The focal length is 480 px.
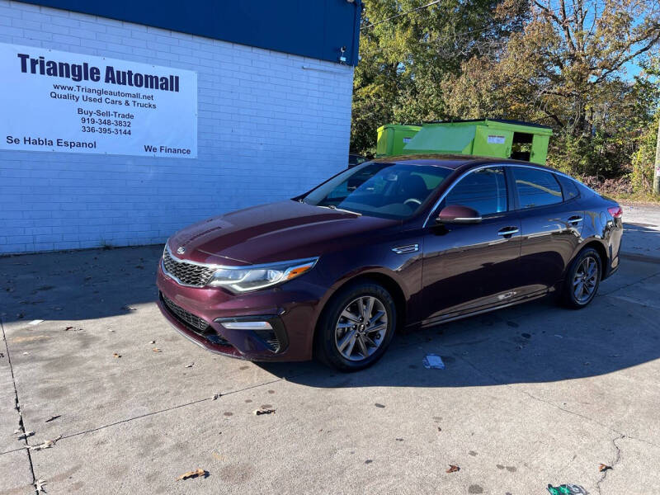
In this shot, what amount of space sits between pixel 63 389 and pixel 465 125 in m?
9.21

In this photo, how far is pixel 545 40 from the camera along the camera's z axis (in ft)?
66.8

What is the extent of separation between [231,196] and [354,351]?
18.5 ft

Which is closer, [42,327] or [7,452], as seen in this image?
[7,452]

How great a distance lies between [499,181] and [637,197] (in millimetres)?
17180

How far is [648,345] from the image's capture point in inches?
178

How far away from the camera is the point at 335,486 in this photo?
8.21 ft

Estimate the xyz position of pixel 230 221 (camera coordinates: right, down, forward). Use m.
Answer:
(-0.86, -0.23, 4.18)

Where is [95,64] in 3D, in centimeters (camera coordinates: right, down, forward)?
(-344, -268, 708)

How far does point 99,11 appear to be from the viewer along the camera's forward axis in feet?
23.0

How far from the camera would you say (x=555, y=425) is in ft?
10.2

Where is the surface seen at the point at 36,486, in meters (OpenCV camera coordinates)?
(-1.47, 1.20, 2.42)

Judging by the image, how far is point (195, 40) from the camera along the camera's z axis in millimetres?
7891

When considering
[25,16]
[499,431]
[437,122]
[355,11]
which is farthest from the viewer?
[437,122]

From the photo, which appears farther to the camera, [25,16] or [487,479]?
[25,16]

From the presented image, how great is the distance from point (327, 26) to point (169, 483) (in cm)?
856

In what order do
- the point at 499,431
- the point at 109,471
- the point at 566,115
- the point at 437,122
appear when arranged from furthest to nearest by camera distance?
1. the point at 566,115
2. the point at 437,122
3. the point at 499,431
4. the point at 109,471

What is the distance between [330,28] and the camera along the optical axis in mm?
9133

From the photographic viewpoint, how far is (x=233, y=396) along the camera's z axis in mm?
3336

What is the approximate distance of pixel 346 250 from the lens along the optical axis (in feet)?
11.4

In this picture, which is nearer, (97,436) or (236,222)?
(97,436)

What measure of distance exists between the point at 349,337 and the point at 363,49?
28.4 m

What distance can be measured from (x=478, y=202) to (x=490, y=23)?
88.9ft
